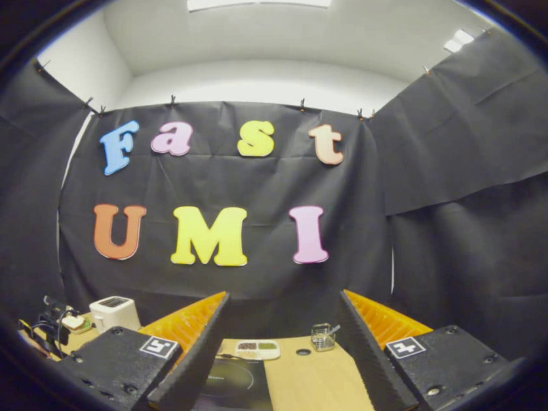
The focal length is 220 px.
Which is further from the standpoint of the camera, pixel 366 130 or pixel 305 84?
pixel 305 84

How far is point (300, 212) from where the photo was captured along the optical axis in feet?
3.220

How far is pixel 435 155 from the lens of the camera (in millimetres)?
649

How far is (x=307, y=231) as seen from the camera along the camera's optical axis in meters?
0.955

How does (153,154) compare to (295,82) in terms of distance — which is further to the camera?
(295,82)

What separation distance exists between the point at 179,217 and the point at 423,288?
115.5 centimetres

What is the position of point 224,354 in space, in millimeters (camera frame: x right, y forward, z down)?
(-177, 524, 574)

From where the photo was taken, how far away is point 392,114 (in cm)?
93.0

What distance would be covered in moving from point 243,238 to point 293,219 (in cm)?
25.3

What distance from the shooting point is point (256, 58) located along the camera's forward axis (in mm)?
1846

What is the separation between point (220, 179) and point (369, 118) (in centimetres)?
102.6

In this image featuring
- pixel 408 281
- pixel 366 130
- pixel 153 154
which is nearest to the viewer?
pixel 408 281

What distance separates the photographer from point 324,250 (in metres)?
0.934

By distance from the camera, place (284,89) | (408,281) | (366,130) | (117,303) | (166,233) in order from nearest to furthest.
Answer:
(117,303) < (408,281) < (166,233) < (366,130) < (284,89)

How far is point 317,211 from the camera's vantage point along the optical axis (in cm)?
98.3

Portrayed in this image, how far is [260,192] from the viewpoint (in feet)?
3.340

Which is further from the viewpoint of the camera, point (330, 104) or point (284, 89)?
point (284, 89)

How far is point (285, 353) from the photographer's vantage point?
22.23 inches

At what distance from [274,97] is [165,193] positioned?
96.6 centimetres

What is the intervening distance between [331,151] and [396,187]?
0.412 metres

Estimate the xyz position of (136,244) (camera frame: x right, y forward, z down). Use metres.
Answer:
(-0.684, 0.854, 0.212)

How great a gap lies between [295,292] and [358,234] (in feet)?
1.430

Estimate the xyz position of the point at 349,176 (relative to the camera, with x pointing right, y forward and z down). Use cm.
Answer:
(39.2, 103.3, -17.2)
